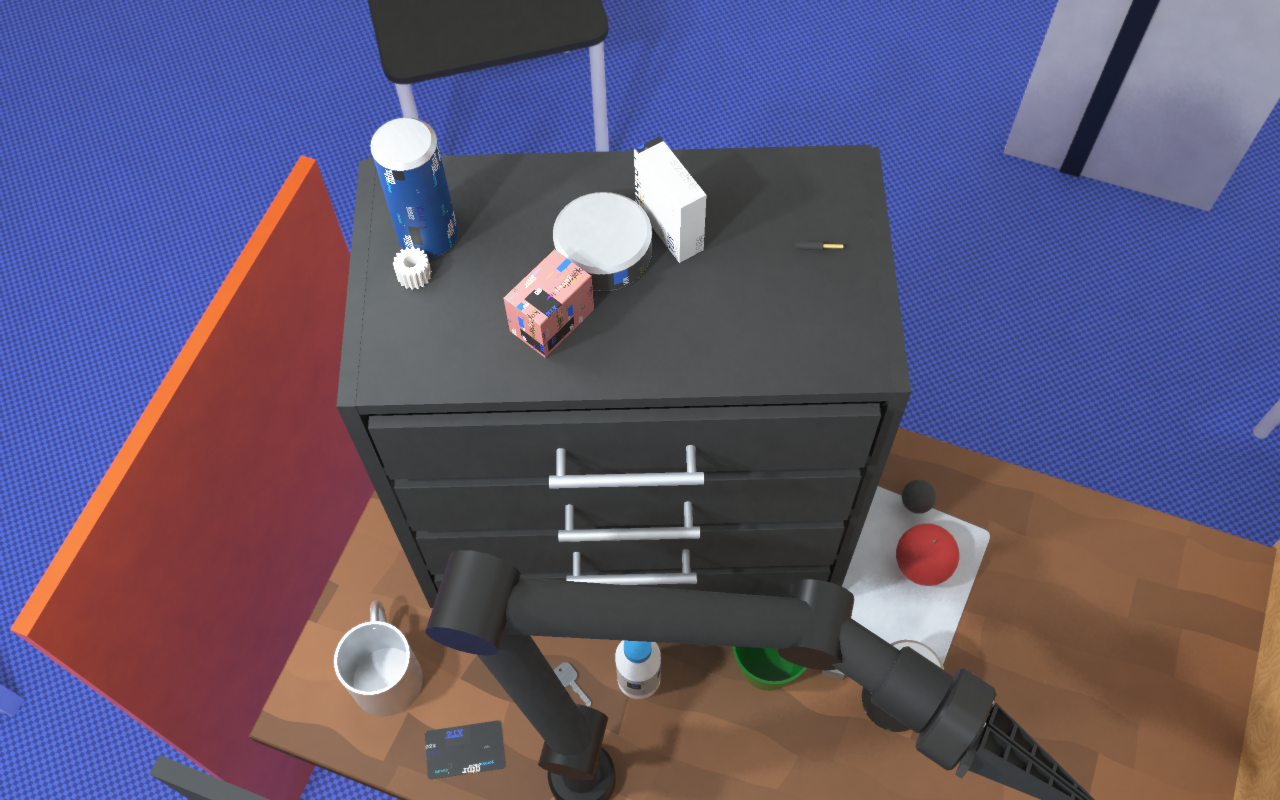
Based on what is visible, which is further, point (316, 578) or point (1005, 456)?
point (1005, 456)

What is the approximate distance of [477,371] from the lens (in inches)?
44.34

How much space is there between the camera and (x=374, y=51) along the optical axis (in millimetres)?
3149

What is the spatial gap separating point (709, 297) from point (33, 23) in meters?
2.666

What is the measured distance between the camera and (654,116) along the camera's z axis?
120.07 inches

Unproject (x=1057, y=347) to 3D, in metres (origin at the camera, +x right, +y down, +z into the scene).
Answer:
(0.857, -0.108, 2.759)

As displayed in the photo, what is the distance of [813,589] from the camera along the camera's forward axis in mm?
1130

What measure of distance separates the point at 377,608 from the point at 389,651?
78 millimetres

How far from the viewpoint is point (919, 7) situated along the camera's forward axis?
10.469 feet

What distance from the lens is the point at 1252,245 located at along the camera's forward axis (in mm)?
2868

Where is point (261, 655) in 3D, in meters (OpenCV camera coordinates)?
(-0.560, 0.378, 1.989)

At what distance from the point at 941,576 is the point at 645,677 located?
0.361m

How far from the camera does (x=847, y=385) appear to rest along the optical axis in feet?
3.660

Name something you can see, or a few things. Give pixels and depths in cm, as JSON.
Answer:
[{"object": "can", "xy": [415, 185], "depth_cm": 108.2}, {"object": "box", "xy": [549, 303], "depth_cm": 109.2}]

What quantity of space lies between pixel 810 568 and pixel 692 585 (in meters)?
0.132

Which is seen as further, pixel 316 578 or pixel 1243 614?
pixel 316 578

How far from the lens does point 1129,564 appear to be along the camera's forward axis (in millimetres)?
1584

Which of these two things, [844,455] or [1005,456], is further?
[1005,456]
